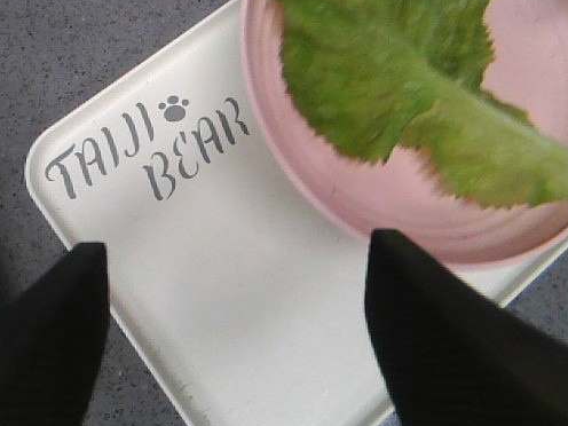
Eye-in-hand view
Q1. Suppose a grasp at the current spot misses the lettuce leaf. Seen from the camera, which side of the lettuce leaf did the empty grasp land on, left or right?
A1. Left.

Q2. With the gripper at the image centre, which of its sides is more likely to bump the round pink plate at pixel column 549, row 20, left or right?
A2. Right.

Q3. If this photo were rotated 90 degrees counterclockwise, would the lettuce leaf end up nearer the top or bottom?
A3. Top.

